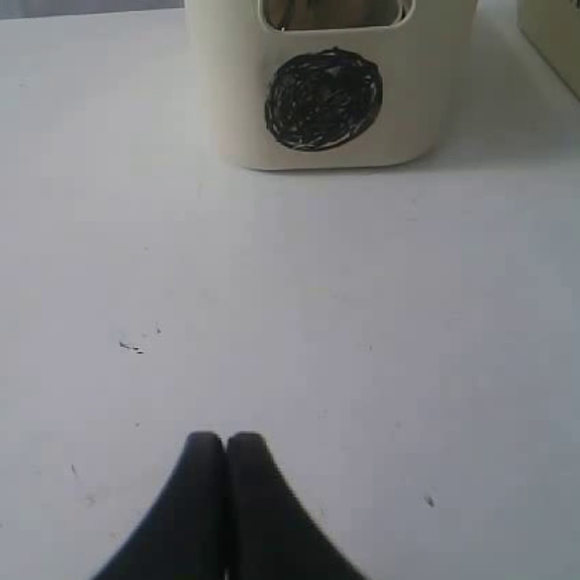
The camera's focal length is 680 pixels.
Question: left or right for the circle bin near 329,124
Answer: Right for the circle bin near 329,124.

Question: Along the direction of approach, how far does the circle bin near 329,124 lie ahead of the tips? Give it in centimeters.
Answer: Estimated 28.3 centimeters.

